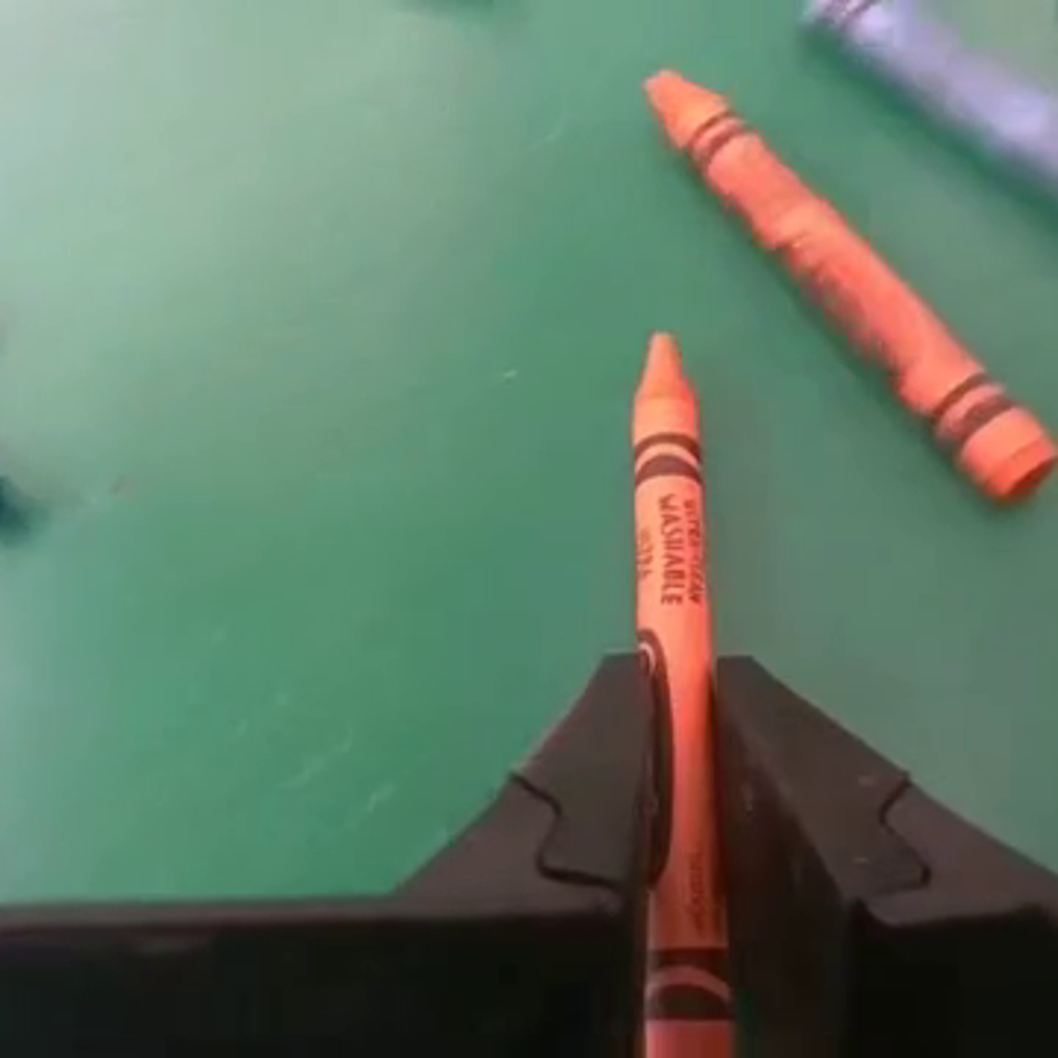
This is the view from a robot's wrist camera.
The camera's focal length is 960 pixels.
(1) Is a left pan the correct fix for the orange crayon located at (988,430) being off-centre?
A) yes
B) no
Solution: B)
(2) To push the orange crayon off the nearer of the photo's left and right edges, which side of it do I poke, left or right?
A) right
B) left
Solution: B)
